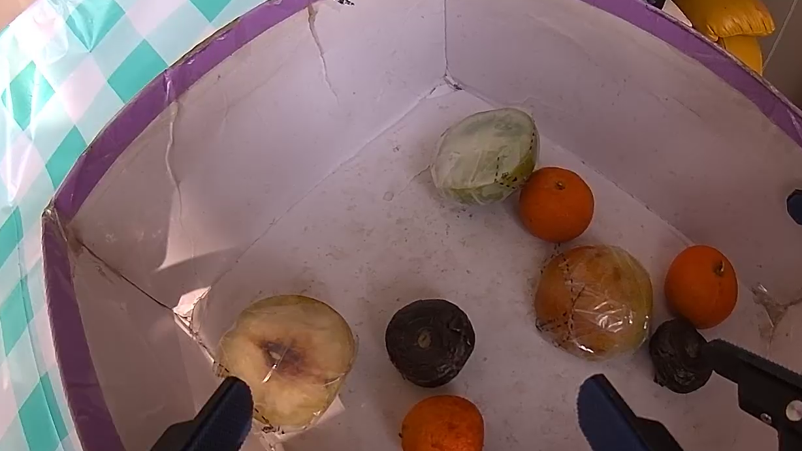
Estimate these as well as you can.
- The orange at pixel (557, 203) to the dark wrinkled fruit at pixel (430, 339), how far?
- approximately 9.1 cm
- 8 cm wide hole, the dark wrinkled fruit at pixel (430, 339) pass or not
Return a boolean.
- true
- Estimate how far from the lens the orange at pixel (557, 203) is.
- approximately 18.9 cm
